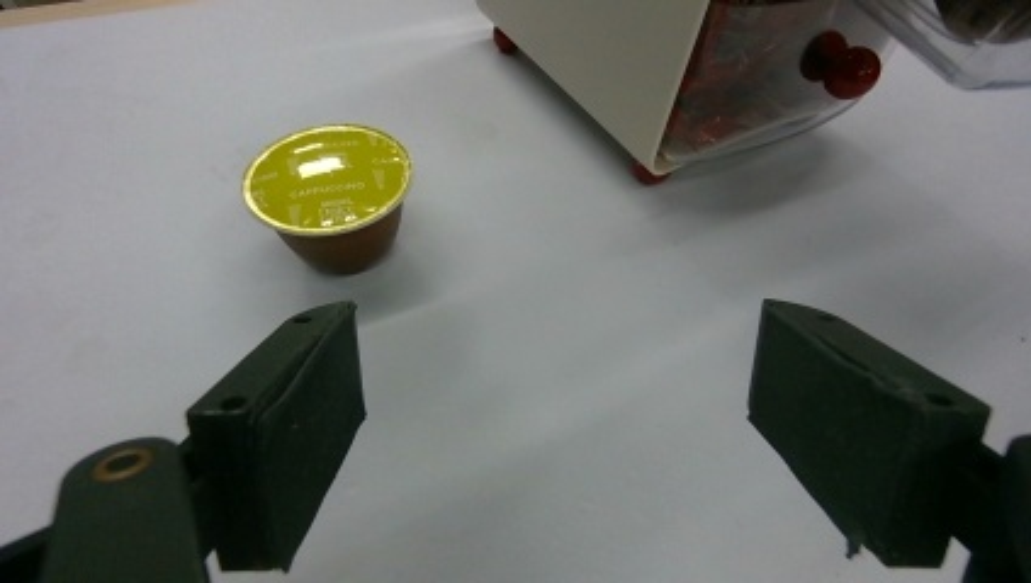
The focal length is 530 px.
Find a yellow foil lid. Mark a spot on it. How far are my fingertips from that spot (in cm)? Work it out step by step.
Where the fingertips would meet: pixel (560, 326), depth ≈ 11.4 cm
Yellow foil lid: pixel (327, 178), depth ≈ 16.7 cm
Ahead = object depth - fingertip depth = 16.7 - 11.4 = 5.3 cm
Right of the fingertips ≈ -6.9 cm
Down from the fingertips ≈ -4.3 cm
Distance = sqrt(ahead^2 + right^2 + down^2) = sqrt(5.3^2 + (-6.9)^2 + (-4.3)^2) = 9.7 cm
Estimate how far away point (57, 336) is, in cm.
16.7
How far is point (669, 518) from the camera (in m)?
0.144
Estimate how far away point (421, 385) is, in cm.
16.4
